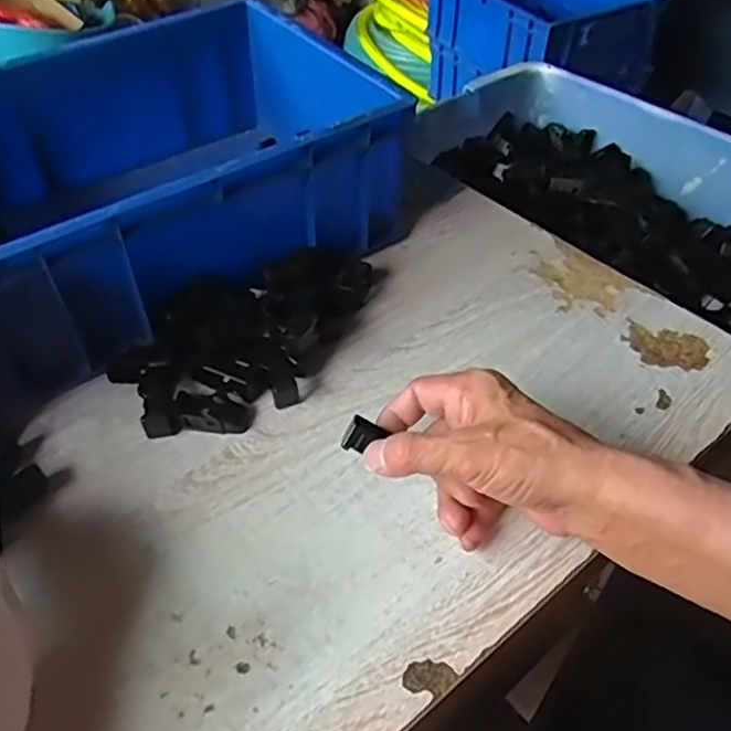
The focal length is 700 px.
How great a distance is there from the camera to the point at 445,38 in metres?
1.289

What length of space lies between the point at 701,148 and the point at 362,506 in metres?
0.654

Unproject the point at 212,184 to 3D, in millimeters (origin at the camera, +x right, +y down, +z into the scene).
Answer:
(-101, -119, 462)

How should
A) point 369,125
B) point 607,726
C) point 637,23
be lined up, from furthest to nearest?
point 637,23 → point 607,726 → point 369,125

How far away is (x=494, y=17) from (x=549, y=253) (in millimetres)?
727

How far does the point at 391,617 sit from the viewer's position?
38.7cm

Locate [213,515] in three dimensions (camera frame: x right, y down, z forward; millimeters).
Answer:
(-94, 93, 429)

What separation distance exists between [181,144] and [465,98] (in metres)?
0.404

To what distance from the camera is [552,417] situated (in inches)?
14.78

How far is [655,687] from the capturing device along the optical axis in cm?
73.3

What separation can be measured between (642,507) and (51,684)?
31.4 cm

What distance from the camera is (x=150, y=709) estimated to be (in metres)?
0.353

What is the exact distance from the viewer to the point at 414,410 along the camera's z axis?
42.7 cm

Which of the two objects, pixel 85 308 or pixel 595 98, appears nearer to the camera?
pixel 85 308

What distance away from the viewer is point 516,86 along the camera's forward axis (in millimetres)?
951

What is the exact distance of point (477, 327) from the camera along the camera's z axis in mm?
548

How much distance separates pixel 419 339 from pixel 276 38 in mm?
315

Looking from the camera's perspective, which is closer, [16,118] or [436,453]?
[436,453]

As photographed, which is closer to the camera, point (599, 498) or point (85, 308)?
point (599, 498)

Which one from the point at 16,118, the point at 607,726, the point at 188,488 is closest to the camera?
the point at 188,488

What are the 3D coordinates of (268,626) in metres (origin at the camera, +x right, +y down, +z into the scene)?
(-0.054, 0.145, 0.383)

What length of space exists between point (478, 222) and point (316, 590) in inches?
14.52

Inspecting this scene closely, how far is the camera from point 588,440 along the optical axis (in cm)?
36.6
